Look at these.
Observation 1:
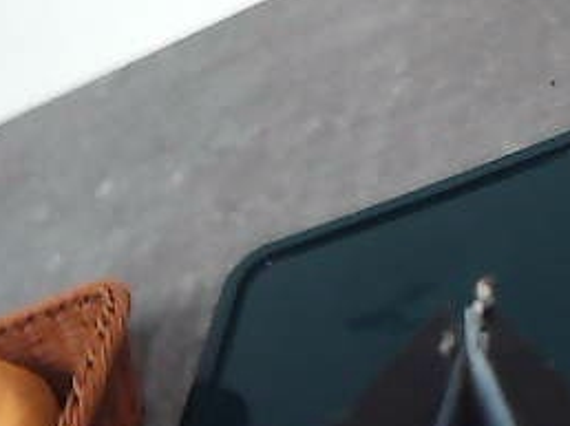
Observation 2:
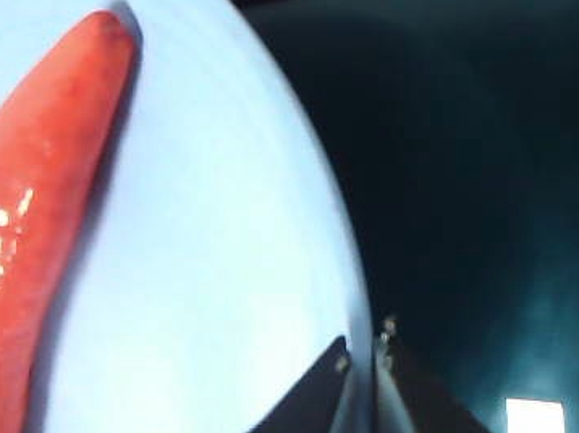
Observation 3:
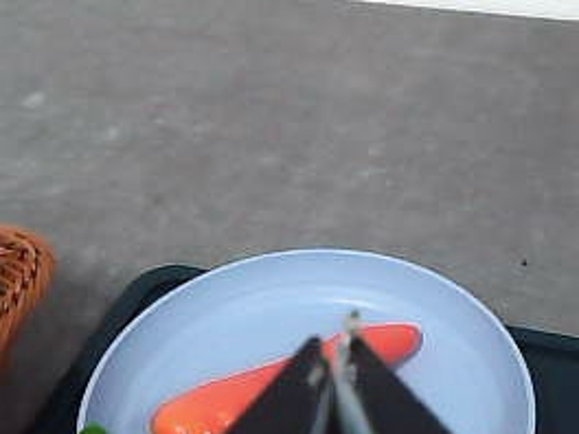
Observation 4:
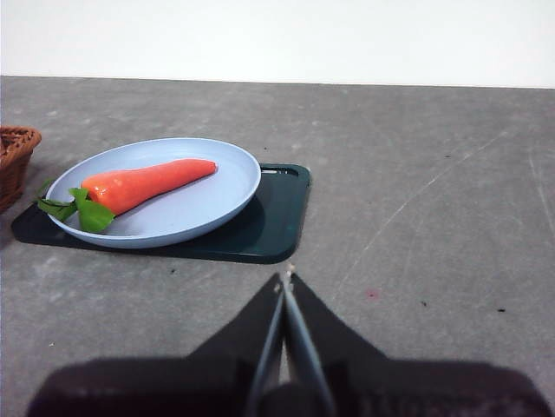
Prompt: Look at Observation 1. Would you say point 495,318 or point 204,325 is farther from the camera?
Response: Point 204,325.

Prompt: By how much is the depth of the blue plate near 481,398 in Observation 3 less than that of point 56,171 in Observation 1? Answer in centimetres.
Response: 41.8 centimetres.

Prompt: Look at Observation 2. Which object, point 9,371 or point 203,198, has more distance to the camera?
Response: Point 9,371.

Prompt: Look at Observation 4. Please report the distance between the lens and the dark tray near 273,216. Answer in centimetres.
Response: Around 37.5 centimetres.

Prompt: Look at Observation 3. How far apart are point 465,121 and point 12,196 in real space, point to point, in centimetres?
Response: Around 30.0 centimetres.

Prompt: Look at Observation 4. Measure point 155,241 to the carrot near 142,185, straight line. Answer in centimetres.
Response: Around 7.9 centimetres.

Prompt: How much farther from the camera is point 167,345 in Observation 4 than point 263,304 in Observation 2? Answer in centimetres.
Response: 10.0 centimetres.

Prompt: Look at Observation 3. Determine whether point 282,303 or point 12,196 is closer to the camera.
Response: Point 282,303.

